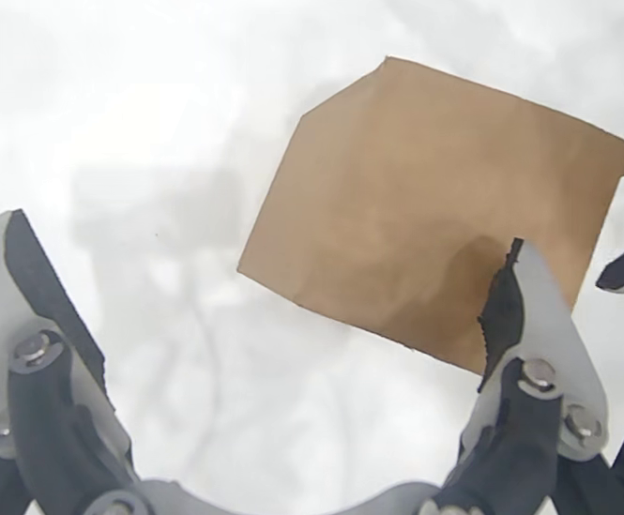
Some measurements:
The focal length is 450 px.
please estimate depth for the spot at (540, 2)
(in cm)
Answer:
25.5 centimeters
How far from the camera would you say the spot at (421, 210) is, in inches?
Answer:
5.1 inches
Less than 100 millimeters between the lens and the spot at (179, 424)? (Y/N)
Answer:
N
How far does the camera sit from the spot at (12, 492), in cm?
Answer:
8.0 centimeters
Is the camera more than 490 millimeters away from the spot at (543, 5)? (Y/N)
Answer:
N
